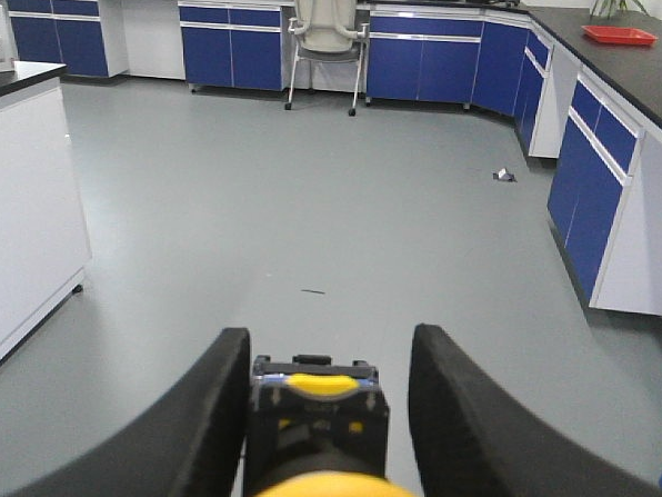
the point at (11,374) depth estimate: 159 cm
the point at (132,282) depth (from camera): 200 cm
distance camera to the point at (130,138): 339 cm
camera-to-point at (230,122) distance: 374 cm
